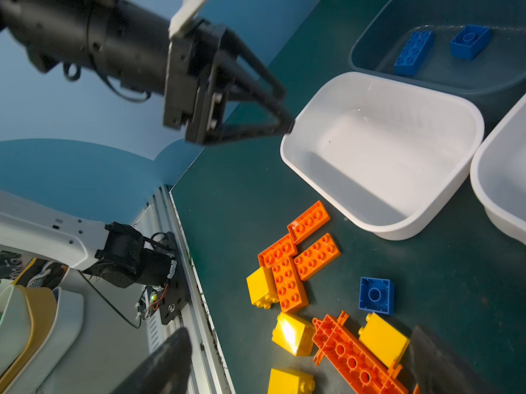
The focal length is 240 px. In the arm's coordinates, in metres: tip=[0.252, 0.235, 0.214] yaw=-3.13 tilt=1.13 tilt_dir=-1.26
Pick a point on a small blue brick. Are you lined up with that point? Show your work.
Small blue brick: pixel (377, 290)
Going straight down, the gripper lands at: (397, 355)
Offset right in the image ≈ -0.007 m
Offset up in the image ≈ 0.056 m
Image right, in the arm's axes = (cos(yaw), sin(yaw)) = (cos(-3.13), sin(-3.13)) = (-1.000, -0.012)
Image up, in the arm's axes = (-sin(yaw), cos(yaw)) = (0.012, -1.000)
Move = offset right × image right + offset up × image up = -0.007 × (-1.000, -0.012) + 0.056 × (0.012, -1.000) = (0.008, -0.056) m
Goal = tip + move = (0.252, 0.235) + (0.008, -0.056) = (0.260, 0.179) m
Distance to move = √(0.008² + (-0.056)²) = 0.057 m
Lined up (within 0.02 m)? 0.057 ≥ 0.02, so no
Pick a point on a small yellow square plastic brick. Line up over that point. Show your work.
Small yellow square plastic brick: pixel (292, 385)
Going straight down, the gripper lands at: (397, 355)
Offset right in the image ≈ -0.110 m
Offset up in the image ≈ -0.023 m
Image right, in the arm's axes = (cos(yaw), sin(yaw)) = (cos(-3.13), sin(-3.13)) = (-1.000, -0.012)
Image up, in the arm's axes = (-sin(yaw), cos(yaw)) = (0.012, -1.000)
Move = offset right × image right + offset up × image up = -0.110 × (-1.000, -0.012) + (-0.023) × (0.012, -1.000) = (0.110, 0.024) m
Goal = tip + move = (0.252, 0.235) + (0.110, 0.024) = (0.362, 0.259) m
Distance to move = √(0.110² + 0.024²) = 0.113 m
Lined up to begin with (within 0.02 m)? 0.113 ≥ 0.02, so no
